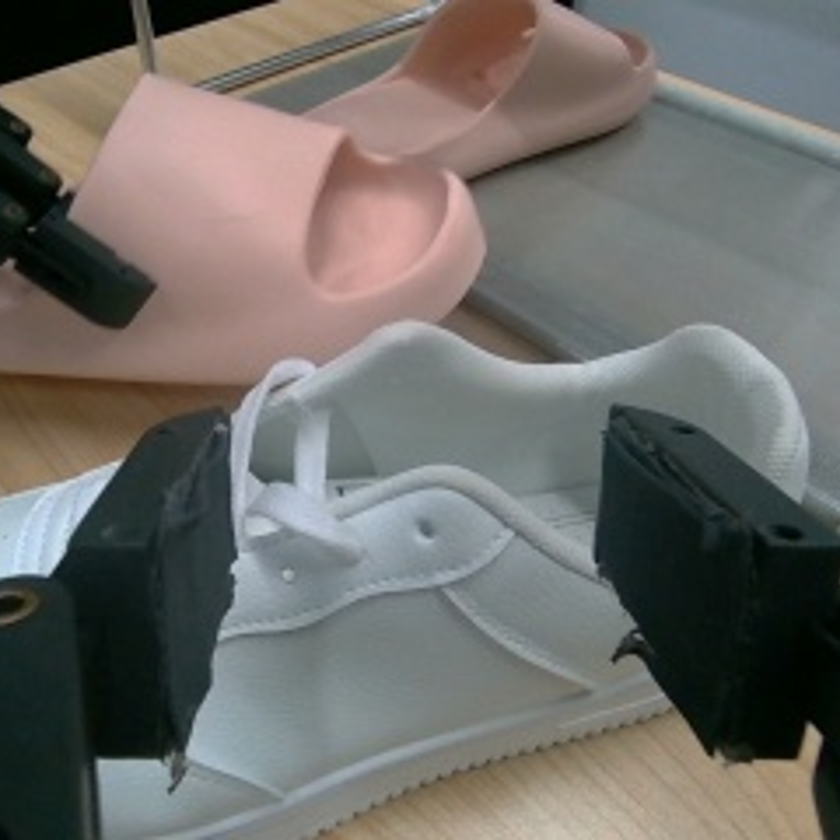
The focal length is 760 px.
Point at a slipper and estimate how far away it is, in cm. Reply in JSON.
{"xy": [306, 239], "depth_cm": 25.6}
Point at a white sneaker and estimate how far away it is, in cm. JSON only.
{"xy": [428, 621], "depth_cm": 16.4}
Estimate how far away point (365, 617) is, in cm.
16.3
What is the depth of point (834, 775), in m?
0.067
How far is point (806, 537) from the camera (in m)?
0.070
